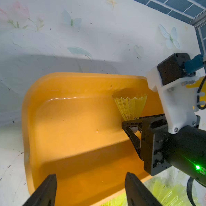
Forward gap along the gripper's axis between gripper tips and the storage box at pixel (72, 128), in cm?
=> 10.8 cm
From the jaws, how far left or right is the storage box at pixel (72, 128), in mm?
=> 33 mm left
